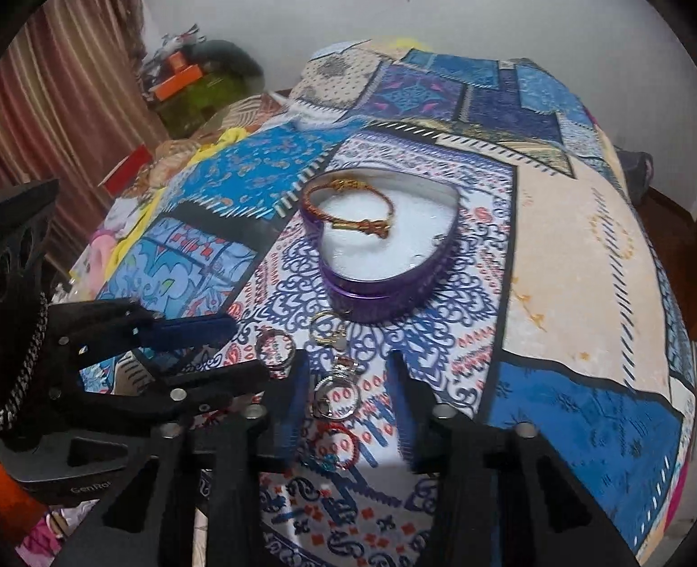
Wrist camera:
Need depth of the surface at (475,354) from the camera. 0.125 m.
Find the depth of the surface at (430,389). 0.090 m.
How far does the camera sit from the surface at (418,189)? 0.171 m.
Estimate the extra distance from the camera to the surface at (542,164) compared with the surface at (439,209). 0.061 m.
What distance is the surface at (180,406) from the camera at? 0.086 m.
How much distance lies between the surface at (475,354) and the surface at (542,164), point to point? 0.233 m.
